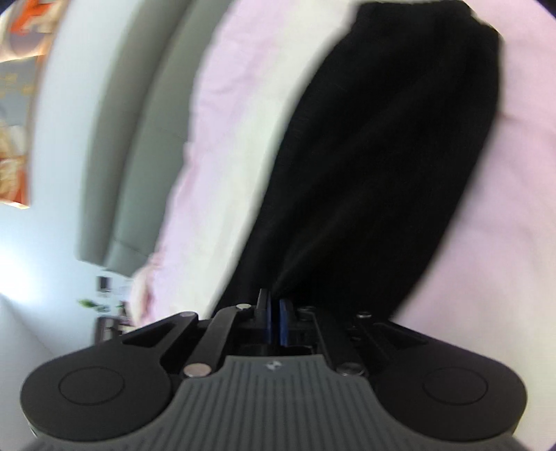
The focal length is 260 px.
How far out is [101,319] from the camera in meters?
1.718

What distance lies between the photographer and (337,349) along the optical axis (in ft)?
0.213

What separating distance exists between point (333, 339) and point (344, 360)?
0.039ft

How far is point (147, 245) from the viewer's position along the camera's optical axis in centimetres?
114.6

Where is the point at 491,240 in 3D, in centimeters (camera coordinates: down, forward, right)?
(0.4, 9.9, 11.1)

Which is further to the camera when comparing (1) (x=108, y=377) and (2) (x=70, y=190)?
(2) (x=70, y=190)

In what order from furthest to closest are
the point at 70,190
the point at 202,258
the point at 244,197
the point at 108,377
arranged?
1. the point at 70,190
2. the point at 202,258
3. the point at 244,197
4. the point at 108,377

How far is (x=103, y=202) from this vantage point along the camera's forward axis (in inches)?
41.78

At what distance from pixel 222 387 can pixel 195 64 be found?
977 mm

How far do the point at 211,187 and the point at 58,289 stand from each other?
73.06 inches

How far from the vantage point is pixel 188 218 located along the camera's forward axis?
643 millimetres

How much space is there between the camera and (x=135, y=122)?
0.878 meters

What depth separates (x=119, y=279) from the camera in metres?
1.536

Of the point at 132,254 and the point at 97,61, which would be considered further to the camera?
the point at 132,254

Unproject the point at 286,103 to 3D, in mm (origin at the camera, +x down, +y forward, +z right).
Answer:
(-171, 311, 14)

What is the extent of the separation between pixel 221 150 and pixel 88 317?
2.113 metres

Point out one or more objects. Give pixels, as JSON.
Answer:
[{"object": "pants", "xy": [400, 156]}, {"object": "pink duvet", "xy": [504, 226]}]

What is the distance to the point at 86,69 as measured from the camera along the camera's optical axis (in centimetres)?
73.1
